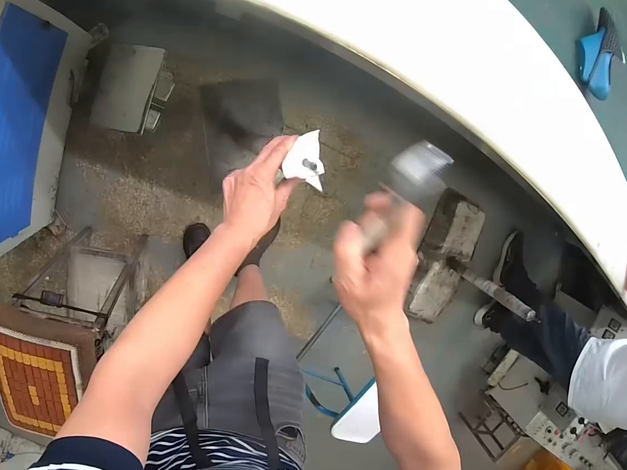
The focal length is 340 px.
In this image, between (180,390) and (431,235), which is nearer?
(180,390)

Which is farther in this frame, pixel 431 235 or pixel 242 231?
pixel 431 235

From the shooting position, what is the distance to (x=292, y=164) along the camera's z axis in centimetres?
42.8

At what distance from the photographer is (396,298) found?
30.1cm

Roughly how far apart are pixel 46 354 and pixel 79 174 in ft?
2.342

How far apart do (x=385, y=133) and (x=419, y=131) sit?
0.483ft

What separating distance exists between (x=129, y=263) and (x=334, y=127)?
2.673 ft

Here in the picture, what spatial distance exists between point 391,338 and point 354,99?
1003 millimetres

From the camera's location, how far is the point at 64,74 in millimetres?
678

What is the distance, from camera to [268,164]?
0.420 metres

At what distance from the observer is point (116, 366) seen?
0.246 metres

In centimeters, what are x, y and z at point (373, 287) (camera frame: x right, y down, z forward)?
(5.3, 4.6, 29.2)

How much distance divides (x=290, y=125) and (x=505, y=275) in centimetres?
131.4

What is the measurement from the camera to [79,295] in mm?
852

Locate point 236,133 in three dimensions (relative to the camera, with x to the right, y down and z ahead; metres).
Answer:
(-0.248, -0.338, 1.065)

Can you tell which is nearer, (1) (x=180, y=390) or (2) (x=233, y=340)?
(1) (x=180, y=390)

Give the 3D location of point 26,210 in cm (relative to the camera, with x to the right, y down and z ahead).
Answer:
(-75.0, -6.6, 65.7)

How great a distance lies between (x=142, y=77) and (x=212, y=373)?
2.549 ft

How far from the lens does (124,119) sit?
31.40 inches

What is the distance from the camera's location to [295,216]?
120.0cm

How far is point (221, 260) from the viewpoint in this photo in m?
0.378
